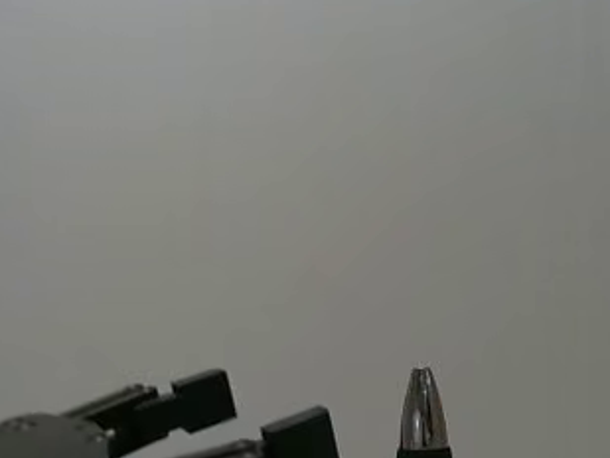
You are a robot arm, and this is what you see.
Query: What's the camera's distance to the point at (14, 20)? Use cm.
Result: I'd say 58.9 cm.
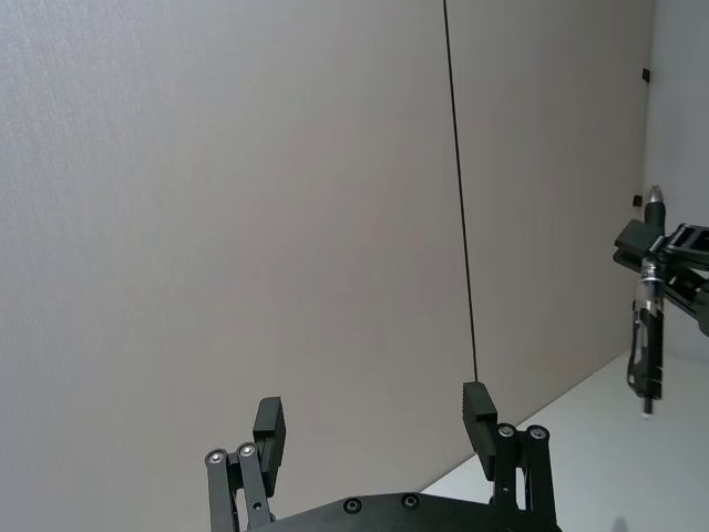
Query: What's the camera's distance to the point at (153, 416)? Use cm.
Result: I'd say 32.6 cm.
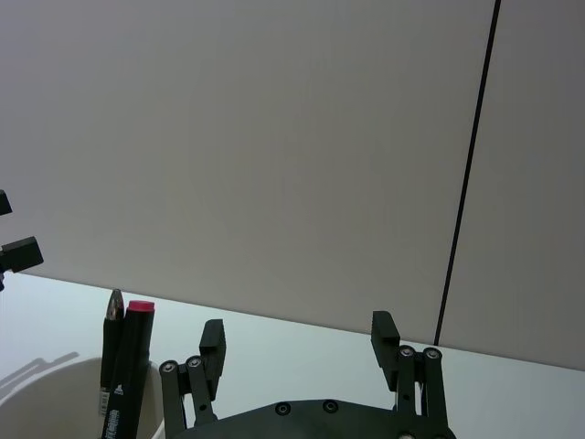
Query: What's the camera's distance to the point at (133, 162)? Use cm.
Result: I'd say 43.1 cm.
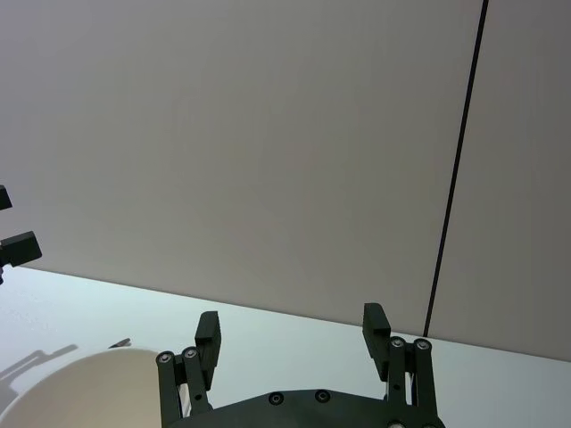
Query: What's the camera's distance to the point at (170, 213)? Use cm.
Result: I'd say 44.3 cm.
